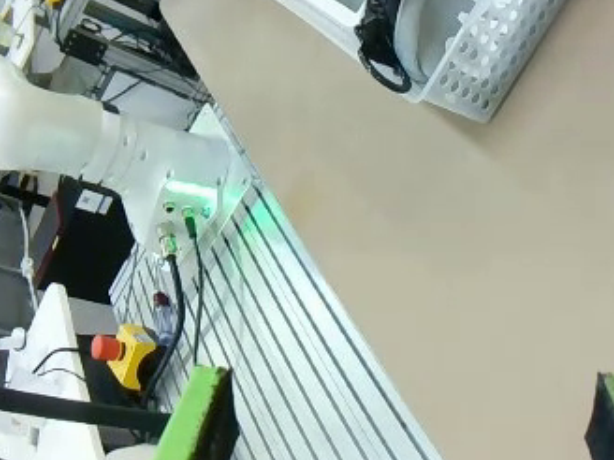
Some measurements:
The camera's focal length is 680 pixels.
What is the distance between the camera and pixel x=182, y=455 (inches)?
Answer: Depth: 4.4 in.
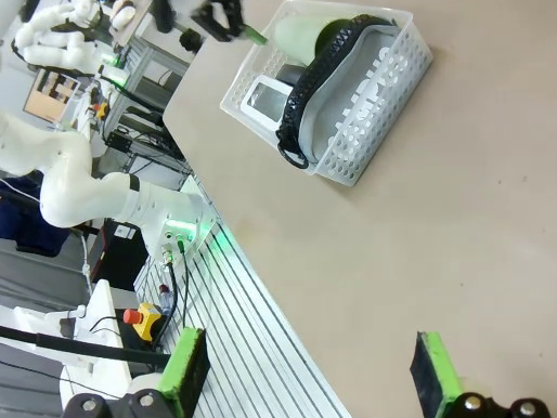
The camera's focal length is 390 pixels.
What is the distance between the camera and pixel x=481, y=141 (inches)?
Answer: Depth: 14.2 in.
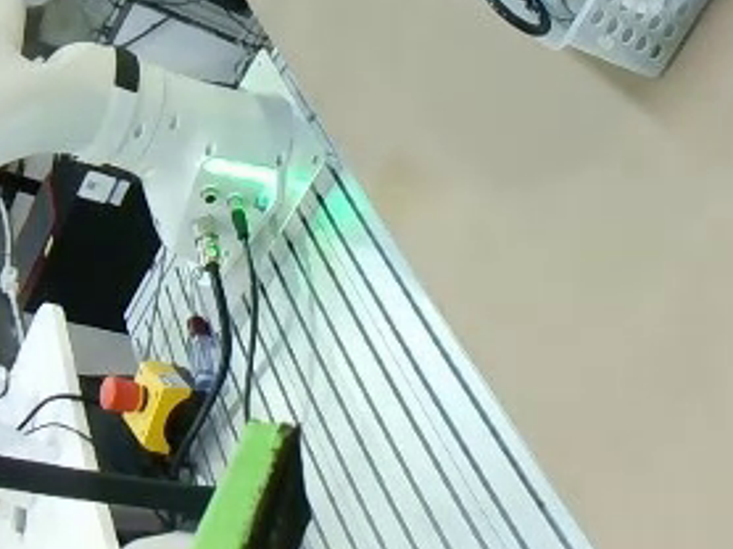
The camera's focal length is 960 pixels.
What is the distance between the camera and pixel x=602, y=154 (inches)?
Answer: Depth: 18.6 in.
